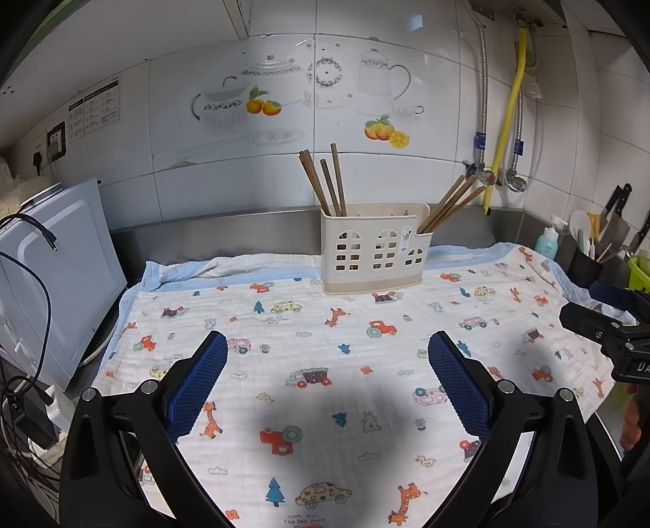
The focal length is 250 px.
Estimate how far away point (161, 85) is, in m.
0.307
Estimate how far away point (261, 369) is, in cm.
29.1
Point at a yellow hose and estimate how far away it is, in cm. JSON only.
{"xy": [502, 143], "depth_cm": 45.4}
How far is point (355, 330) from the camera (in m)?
0.357
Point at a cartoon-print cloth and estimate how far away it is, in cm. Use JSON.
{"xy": [328, 422], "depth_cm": 23.2}
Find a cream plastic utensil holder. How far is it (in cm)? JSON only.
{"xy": [373, 250], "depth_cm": 39.6}
